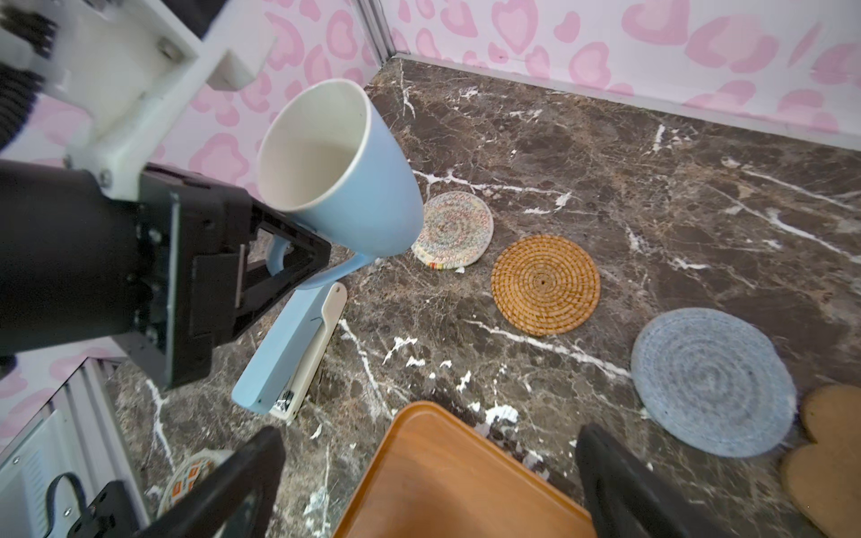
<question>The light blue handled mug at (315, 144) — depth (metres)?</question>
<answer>0.211 m</answer>
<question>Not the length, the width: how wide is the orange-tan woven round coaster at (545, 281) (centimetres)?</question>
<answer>10.6 cm</answer>
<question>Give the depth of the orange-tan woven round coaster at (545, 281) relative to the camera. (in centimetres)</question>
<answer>31.6 cm</answer>
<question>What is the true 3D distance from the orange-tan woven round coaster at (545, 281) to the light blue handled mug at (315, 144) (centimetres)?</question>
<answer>24.6 cm</answer>
